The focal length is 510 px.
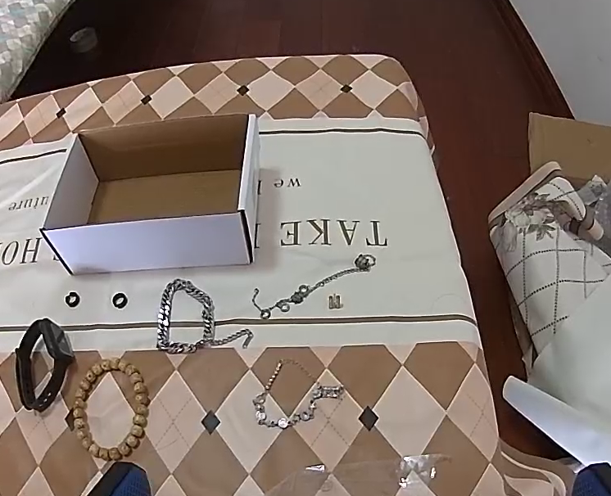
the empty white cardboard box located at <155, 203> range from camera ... 0.487 metres.
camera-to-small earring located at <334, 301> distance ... 0.421 metres.
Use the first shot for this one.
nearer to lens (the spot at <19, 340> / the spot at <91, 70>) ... The spot at <19, 340>.
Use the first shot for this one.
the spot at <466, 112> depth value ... 1.244 metres.
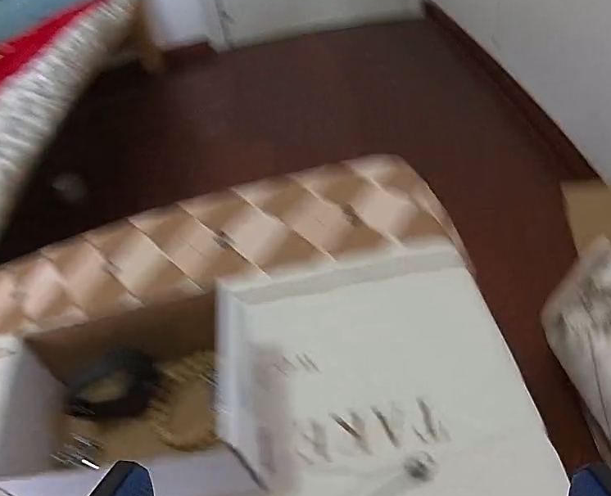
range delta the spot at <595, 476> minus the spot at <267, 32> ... -2.046 metres.
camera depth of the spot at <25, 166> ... 0.859 metres.
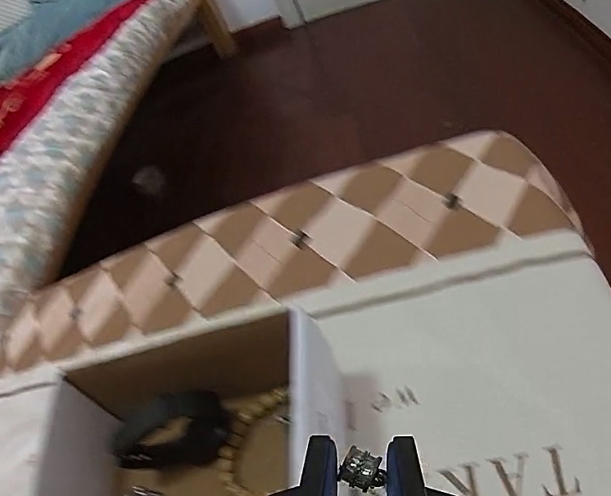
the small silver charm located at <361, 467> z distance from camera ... 0.118 metres.
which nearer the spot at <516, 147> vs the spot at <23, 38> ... The spot at <516, 147>.
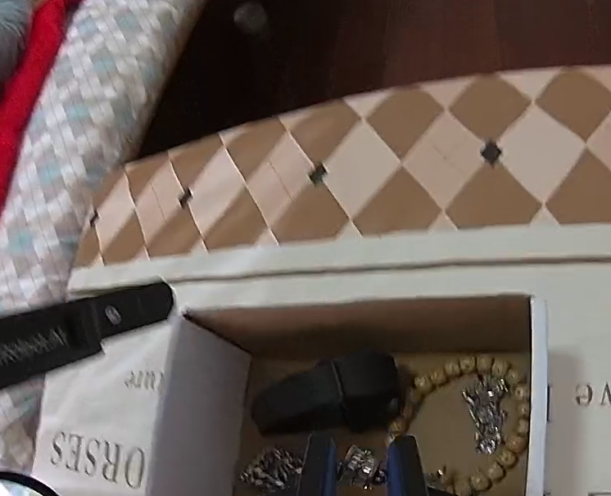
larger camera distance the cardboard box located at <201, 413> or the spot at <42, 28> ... The spot at <42, 28>.
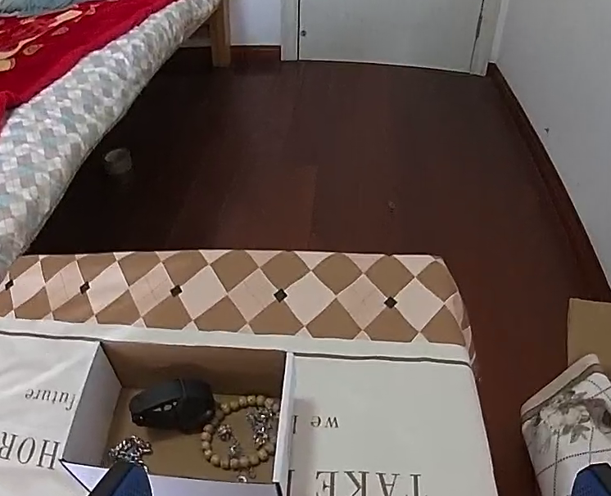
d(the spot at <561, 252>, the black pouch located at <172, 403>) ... 1.229 metres.
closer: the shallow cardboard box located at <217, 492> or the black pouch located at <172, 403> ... The shallow cardboard box.
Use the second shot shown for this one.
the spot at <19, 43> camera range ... 1.286 metres.
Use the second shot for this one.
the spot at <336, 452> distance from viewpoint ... 0.304 metres.
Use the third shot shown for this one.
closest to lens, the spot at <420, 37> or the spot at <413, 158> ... The spot at <413, 158>.
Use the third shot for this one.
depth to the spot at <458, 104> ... 1.252 metres.
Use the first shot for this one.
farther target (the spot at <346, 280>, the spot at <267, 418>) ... The spot at <346, 280>.
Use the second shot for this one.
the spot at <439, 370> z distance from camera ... 0.334 metres.
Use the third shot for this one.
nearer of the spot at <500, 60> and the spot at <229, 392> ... The spot at <229, 392>.
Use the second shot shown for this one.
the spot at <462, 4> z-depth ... 1.663 metres.
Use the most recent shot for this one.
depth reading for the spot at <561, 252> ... 1.300 metres.
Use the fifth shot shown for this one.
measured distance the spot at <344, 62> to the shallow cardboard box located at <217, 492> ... 2.174 metres.
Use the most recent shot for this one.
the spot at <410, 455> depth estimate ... 0.412 metres.
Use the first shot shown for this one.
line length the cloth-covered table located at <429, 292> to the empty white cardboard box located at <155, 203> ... 0.275 metres.
